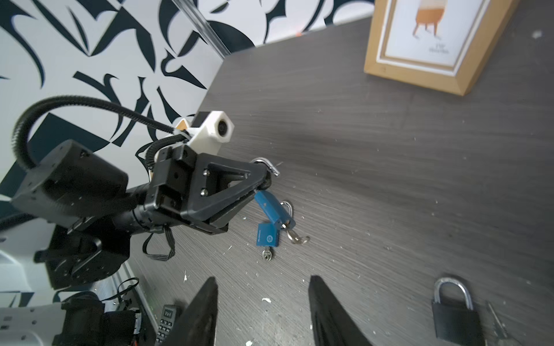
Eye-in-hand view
Q: gripper pushed 30 cm where it points... still short of the small silver key @ x=266, y=253?
A: No
Q: lateral/vertical alignment correction for the black padlock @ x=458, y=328
A: 17.4 cm right, then 10.3 cm down
Q: From the tips of the fingers, how far forward along the approach axis is the black padlock?
A: About 3.3 cm
Q: Find the left/right offset of the small silver key @ x=266, y=253 relative to the tips of the gripper.
A: 0.6 cm right
